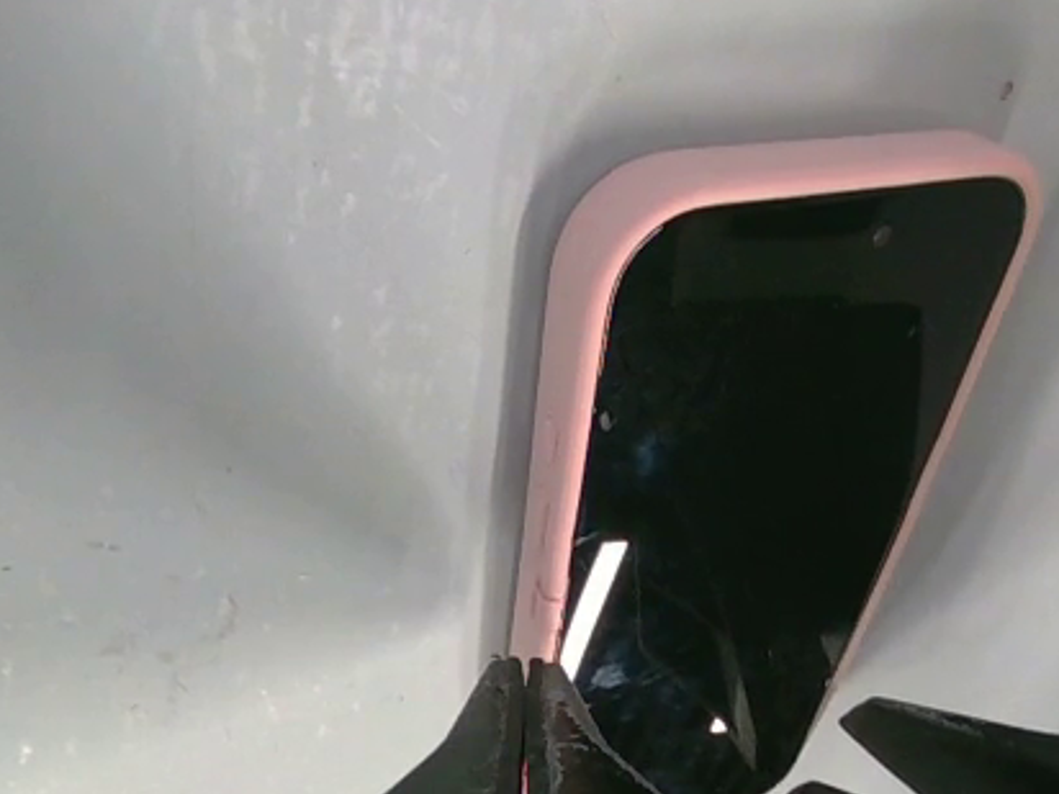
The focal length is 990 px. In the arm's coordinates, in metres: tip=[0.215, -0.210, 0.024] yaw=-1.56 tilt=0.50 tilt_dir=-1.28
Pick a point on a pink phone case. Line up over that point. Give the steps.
Pink phone case: pixel (646, 191)
Where the gripper would land: (482, 610)
Offset right in the image ≈ 0.020 m
Offset up in the image ≈ 0.068 m
Image right, in the arm's axes = (cos(yaw), sin(yaw)) = (cos(-1.56), sin(-1.56)) = (0.011, -1.000)
Image up, in the arm's axes = (-sin(yaw), cos(yaw)) = (1.000, 0.011)
Move = offset right × image right + offset up × image up = 0.020 × (0.011, -1.000) + 0.068 × (1.000, 0.011) = (0.068, -0.019) m
Target = tip + move = (0.215, -0.210) + (0.068, -0.019) = (0.283, -0.229) m
Distance to move = √(0.068² + (-0.019)²) = 0.071 m
Lined up before the move (within 0.02 m)? 0.071 ≥ 0.02, so no
